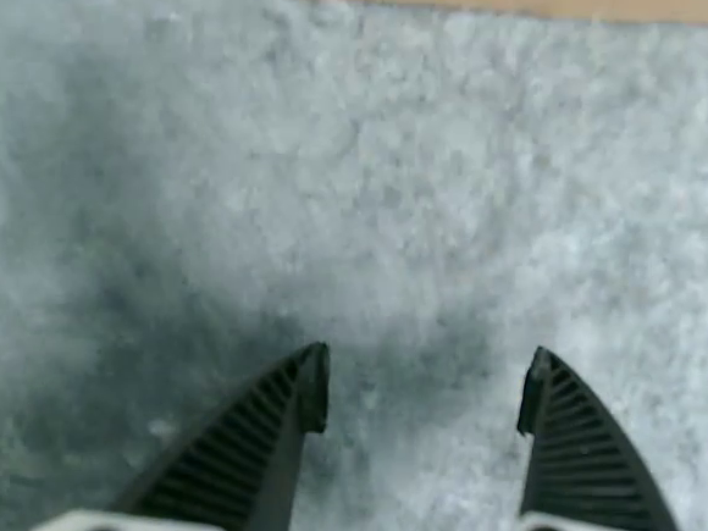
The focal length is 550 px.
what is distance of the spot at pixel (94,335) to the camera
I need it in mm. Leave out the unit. 145
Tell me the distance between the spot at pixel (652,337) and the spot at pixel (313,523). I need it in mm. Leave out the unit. 93
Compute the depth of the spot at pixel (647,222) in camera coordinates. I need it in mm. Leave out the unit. 137
